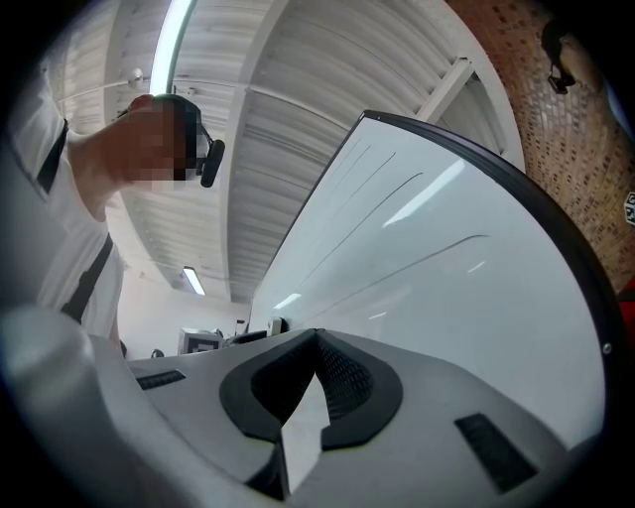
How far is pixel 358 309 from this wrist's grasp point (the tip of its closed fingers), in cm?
8.8

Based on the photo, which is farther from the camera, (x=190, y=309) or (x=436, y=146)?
(x=190, y=309)

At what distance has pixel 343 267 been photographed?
8.78 inches

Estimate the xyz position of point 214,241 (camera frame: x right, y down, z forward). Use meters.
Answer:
(-1.762, -0.203, 2.338)

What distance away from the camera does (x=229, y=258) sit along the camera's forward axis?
2691mm

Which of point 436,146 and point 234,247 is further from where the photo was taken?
point 234,247

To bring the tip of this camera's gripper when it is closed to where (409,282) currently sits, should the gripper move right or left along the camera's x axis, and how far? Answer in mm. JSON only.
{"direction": "right", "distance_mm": 92}

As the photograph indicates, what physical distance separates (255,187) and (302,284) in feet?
5.79

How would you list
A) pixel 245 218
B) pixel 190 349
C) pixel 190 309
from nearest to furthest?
pixel 190 349
pixel 245 218
pixel 190 309

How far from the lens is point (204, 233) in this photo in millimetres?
2178

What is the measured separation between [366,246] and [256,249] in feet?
8.74

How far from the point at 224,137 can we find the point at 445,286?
1.76 m

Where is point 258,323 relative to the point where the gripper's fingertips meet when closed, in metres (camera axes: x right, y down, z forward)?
(-0.280, 0.304, 0.582)

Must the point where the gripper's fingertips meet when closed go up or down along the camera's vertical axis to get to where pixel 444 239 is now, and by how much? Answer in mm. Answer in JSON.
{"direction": "up", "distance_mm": 64}

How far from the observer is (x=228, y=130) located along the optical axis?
3.379 ft

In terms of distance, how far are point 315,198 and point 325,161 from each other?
4.578 ft

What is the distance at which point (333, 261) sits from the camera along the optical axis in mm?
253

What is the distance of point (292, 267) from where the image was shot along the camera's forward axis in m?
0.47

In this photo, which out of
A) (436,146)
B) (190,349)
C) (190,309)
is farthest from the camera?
(190,309)

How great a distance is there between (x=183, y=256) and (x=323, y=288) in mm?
3588

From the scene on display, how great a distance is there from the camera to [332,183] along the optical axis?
0.35 meters

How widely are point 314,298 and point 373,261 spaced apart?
15.1 centimetres

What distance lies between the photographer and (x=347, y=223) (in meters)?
0.24

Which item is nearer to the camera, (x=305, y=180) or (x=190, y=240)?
(x=305, y=180)

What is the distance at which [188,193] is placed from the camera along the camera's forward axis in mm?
1612

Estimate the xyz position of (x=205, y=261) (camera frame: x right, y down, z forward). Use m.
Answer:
(-2.272, 0.171, 2.708)

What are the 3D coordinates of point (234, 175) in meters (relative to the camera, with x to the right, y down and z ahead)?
(-0.958, -0.927, 1.538)
